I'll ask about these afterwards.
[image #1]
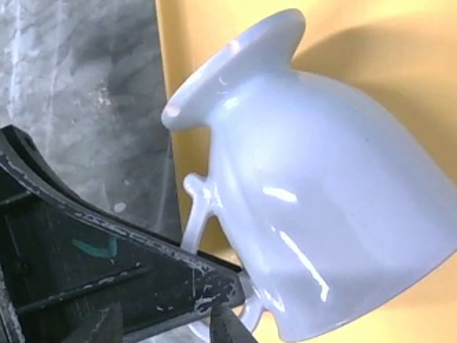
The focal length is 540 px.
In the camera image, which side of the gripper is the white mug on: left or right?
Right
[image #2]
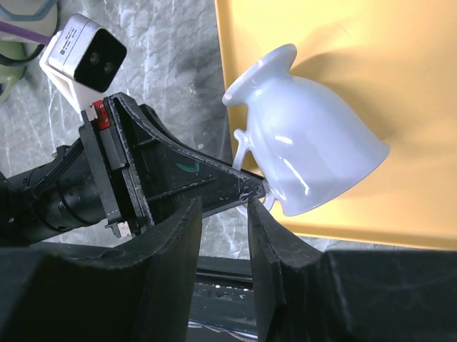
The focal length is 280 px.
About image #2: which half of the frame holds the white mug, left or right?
Right
